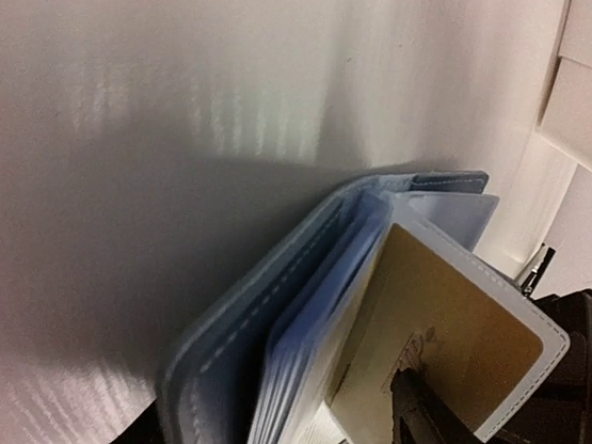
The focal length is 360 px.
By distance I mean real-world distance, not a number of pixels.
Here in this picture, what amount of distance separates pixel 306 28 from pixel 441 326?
3.07 inches

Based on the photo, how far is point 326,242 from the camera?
91 mm

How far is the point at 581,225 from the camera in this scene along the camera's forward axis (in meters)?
0.576

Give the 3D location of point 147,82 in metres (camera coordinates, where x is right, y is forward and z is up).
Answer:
(-0.024, 0.052, 0.022)

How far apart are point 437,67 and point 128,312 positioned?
0.351ft

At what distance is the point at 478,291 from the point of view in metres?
0.079

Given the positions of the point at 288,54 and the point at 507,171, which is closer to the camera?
the point at 288,54

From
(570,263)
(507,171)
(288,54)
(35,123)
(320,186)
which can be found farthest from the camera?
(570,263)

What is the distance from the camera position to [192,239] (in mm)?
74

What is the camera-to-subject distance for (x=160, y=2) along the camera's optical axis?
0.046 meters

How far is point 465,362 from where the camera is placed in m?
0.082

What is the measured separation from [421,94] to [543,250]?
723mm

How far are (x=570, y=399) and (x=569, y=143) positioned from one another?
0.161m

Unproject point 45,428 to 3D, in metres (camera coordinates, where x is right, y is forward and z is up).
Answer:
(-0.066, 0.070, -0.056)

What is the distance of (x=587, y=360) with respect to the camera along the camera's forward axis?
0.102 metres

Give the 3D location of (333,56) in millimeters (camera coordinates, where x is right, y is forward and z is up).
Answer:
(8, 72, 35)

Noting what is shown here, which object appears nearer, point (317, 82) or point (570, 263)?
point (317, 82)

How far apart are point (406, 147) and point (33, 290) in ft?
0.345

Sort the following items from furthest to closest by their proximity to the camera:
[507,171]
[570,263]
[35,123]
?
1. [570,263]
2. [507,171]
3. [35,123]

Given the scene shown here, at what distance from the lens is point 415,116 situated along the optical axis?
0.103m

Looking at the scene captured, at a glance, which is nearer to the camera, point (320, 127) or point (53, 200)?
point (53, 200)

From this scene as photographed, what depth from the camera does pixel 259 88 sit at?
0.066m

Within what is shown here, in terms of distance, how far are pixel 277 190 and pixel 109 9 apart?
0.052 m
